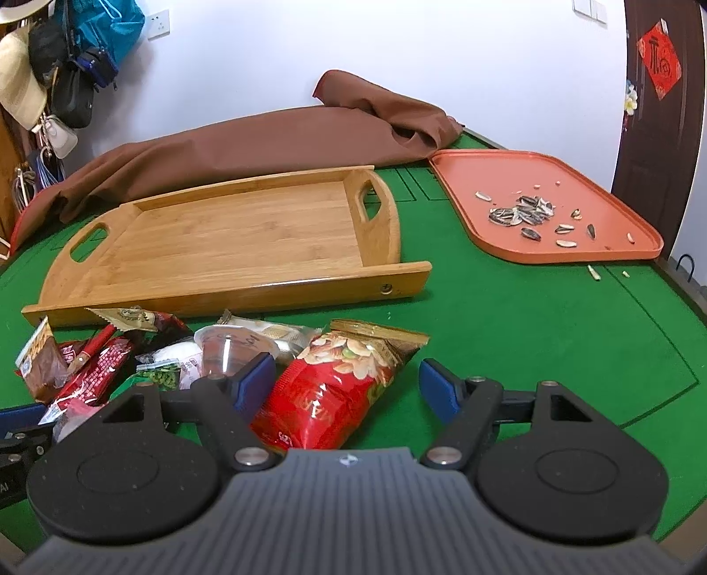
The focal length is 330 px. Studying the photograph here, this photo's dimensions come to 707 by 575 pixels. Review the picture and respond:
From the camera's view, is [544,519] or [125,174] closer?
[544,519]

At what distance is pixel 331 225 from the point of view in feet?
1.032

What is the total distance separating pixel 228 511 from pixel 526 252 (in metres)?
0.281

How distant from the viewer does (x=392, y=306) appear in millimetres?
228

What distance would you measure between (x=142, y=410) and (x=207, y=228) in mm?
289

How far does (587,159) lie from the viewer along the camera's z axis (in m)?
0.980

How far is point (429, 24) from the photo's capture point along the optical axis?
2.458 ft

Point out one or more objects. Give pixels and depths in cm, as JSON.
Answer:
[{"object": "orange tray", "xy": [619, 248], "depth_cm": 25.9}, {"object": "red nut bag", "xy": [336, 389], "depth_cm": 11.8}, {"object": "brown cloth", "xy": [265, 137], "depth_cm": 50.5}, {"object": "empty wooden tray", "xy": [230, 239], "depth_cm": 30.6}]

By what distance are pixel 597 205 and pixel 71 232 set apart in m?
0.824

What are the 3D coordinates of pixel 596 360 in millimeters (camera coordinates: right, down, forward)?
(164, 52, 169)

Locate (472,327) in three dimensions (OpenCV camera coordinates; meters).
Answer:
(0.081, 0.030, 0.206)

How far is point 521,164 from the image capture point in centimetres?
48.3

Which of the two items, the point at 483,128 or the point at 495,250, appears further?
the point at 483,128

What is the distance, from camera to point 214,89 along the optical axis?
33.19 inches

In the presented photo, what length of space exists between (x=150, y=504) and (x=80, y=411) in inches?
5.39

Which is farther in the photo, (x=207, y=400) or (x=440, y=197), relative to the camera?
(x=440, y=197)

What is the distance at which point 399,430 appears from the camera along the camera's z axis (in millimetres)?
150

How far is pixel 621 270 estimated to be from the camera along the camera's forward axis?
0.241 metres
